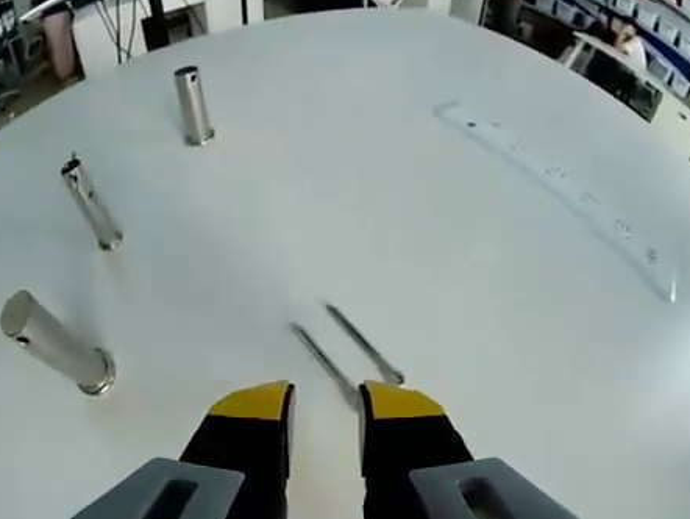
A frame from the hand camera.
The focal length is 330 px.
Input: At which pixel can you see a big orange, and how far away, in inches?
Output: big orange not found
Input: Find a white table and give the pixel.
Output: (490, 293)
